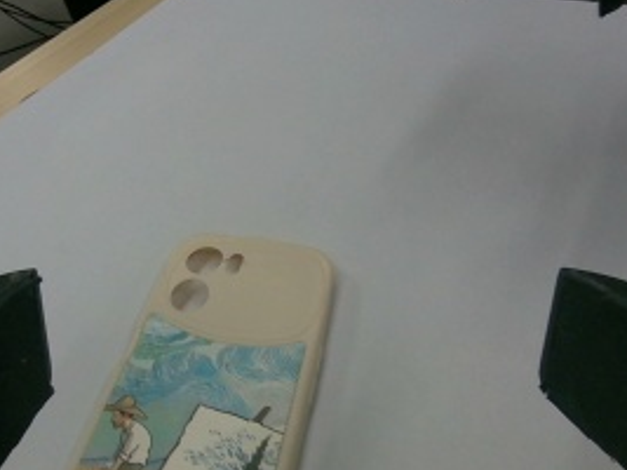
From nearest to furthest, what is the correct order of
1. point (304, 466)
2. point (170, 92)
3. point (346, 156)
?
point (304, 466), point (346, 156), point (170, 92)

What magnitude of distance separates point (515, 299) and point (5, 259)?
26.6cm

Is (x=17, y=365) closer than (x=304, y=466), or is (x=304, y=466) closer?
(x=17, y=365)

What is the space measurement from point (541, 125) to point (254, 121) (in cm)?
18.0

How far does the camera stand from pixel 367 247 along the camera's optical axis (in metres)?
0.269

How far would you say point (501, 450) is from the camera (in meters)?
0.199

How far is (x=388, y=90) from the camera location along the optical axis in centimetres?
36.6

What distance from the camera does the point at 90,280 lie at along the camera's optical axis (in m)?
0.256

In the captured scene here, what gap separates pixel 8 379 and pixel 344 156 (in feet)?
0.879

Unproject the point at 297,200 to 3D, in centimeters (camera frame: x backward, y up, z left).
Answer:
(-29.4, 1.9, 1.0)

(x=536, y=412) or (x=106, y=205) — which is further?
(x=106, y=205)

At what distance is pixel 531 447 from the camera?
0.200 m

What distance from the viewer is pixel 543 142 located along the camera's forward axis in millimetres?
322

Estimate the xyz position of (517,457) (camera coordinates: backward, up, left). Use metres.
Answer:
(-0.198, -0.083, -0.076)

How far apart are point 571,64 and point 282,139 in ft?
0.686

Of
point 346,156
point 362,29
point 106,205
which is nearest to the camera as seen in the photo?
point 106,205

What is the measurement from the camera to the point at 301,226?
0.917 ft

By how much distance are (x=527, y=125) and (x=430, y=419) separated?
0.678 feet

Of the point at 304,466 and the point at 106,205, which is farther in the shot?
the point at 106,205

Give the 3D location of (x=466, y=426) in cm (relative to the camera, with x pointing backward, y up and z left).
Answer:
(-20.5, -7.5, -5.9)

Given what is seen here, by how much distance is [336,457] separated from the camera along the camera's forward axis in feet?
0.644

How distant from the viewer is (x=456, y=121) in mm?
340

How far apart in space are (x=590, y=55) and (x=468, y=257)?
214 mm
